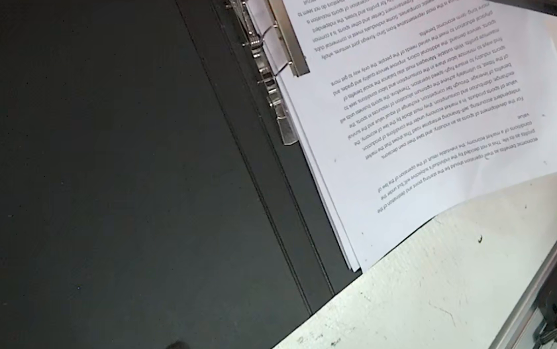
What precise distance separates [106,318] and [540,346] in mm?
371

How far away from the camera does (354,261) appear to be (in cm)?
33.1

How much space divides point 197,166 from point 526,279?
31.9cm

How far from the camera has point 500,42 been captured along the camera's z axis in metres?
0.300

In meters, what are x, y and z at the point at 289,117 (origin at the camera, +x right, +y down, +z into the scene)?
(0.009, -0.037, 0.315)

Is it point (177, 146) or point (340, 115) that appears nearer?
point (177, 146)

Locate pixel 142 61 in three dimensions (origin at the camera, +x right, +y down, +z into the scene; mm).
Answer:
(-73, -62, 285)

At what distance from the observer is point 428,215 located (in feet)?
1.170

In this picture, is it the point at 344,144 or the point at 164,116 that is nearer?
the point at 164,116

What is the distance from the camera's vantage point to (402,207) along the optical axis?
34.7 centimetres

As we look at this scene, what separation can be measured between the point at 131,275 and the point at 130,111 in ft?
0.274

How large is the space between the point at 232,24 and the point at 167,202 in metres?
0.110

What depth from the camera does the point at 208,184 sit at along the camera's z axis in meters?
0.296

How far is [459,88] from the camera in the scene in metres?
0.329

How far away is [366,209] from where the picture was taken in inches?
13.19

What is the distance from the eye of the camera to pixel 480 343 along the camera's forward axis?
37.6cm

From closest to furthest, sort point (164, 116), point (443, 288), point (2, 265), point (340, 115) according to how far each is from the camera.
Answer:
1. point (2, 265)
2. point (164, 116)
3. point (340, 115)
4. point (443, 288)

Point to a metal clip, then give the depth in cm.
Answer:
(271, 24), 31.0 cm
